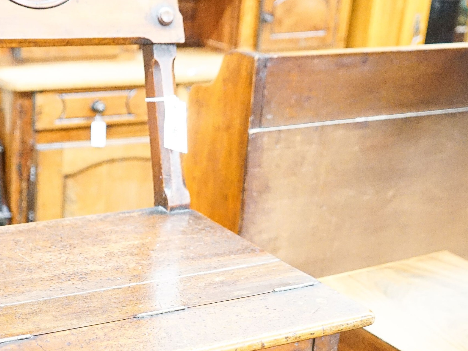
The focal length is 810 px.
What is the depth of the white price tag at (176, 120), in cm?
131.0
